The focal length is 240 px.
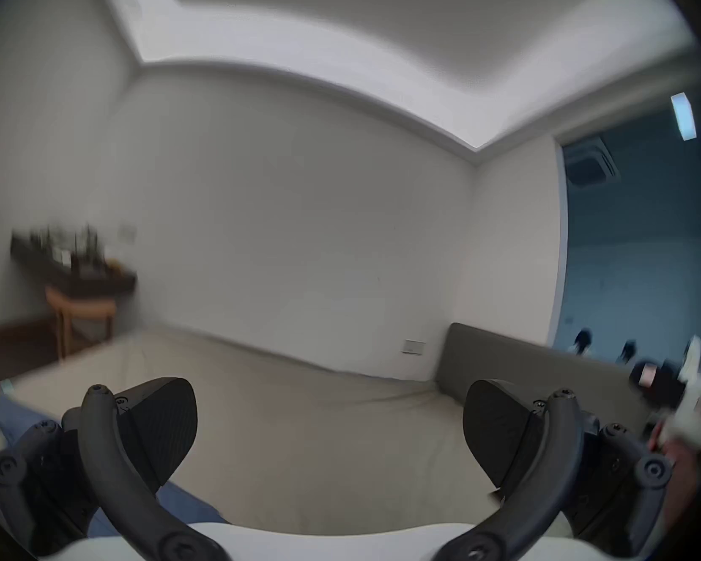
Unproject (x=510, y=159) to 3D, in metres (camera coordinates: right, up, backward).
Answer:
(1.246, 0.888, -1.427)

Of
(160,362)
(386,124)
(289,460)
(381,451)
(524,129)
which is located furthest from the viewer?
(386,124)

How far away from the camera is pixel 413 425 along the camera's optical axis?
0.985 m

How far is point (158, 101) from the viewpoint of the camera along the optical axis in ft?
3.825

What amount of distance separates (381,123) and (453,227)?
974mm

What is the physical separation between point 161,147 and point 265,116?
32.91 inches

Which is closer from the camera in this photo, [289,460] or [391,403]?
[289,460]

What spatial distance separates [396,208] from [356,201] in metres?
0.292

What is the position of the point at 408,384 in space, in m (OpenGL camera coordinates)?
(0.415, -0.731, -1.575)

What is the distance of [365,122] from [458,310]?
5.229ft

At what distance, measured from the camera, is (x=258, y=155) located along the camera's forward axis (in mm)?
1397

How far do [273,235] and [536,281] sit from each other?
1.628m

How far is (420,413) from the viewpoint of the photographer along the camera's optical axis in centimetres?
112.8

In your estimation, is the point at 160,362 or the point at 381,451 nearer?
the point at 381,451

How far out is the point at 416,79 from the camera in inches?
52.47

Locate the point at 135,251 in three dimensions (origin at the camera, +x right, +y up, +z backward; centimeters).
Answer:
(-149.8, 17.6, -122.1)

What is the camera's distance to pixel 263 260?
1.433 metres

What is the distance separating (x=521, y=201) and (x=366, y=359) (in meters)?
1.521

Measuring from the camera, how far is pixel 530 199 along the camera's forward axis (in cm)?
123.9

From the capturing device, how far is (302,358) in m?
1.497

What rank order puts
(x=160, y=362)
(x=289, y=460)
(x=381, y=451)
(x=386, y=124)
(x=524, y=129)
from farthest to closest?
(x=386, y=124) > (x=524, y=129) > (x=160, y=362) > (x=381, y=451) > (x=289, y=460)

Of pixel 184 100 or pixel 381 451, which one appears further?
pixel 184 100

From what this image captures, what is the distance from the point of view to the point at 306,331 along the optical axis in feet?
4.921
